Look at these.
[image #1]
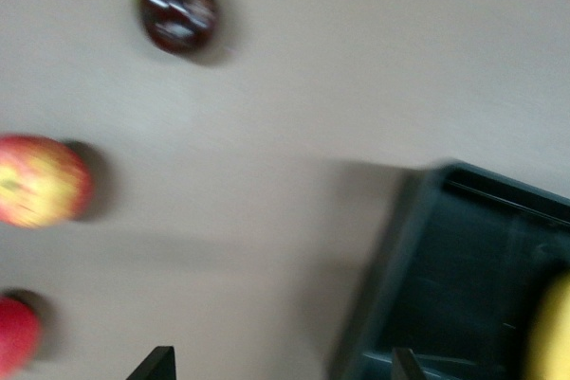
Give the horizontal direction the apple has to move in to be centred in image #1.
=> right
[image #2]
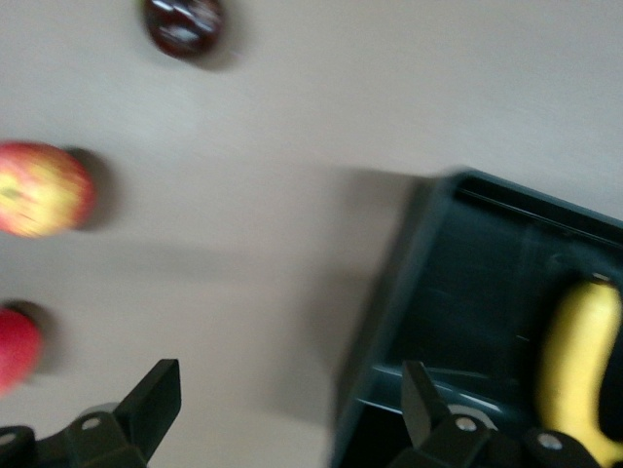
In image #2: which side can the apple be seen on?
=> left
